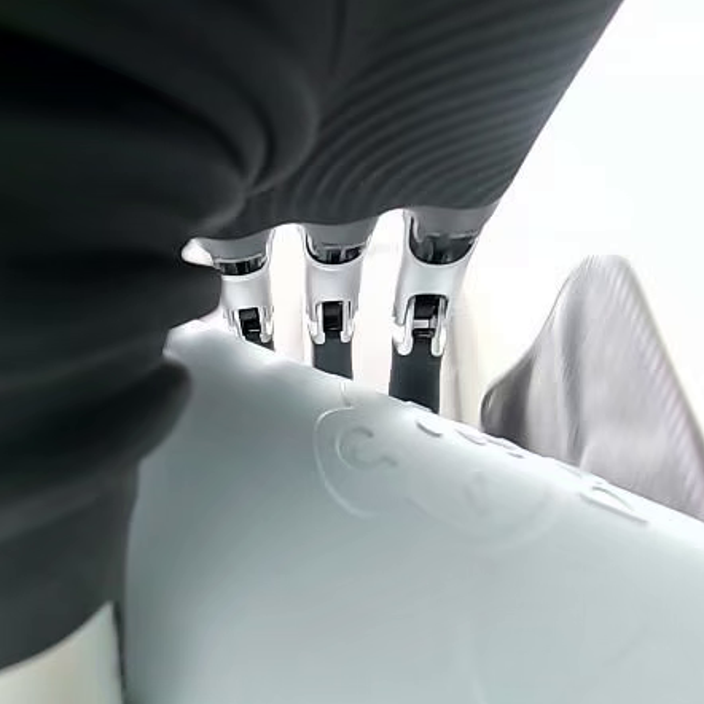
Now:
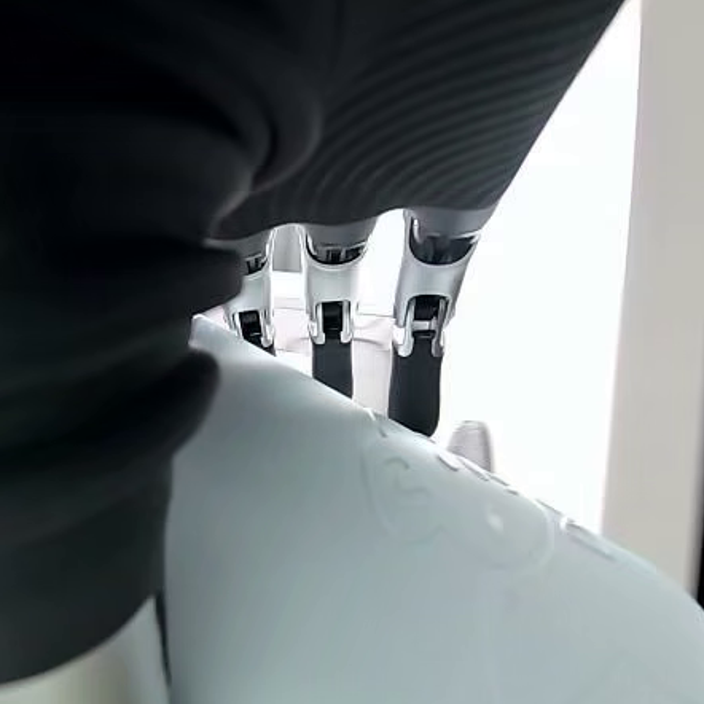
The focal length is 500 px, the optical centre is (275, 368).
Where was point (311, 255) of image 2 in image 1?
on the gripper
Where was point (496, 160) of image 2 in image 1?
on the gripper
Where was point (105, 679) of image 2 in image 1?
moved
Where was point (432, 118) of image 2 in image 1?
on the gripper
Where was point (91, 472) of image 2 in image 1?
on the gripper
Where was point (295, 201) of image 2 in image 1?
on the gripper
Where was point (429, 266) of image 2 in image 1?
on the gripper
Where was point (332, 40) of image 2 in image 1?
on the gripper
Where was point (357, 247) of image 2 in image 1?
on the gripper
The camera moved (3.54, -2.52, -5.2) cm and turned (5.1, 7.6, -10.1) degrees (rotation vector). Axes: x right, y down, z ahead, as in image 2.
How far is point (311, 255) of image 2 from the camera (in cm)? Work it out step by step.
Match in image 1: it moves with the camera, so can't triangulate
Estimated depth ≈ 15.7 cm
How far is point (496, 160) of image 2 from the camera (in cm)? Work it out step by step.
Match in image 1: it moves with the camera, so can't triangulate
Estimated depth ≈ 9.0 cm
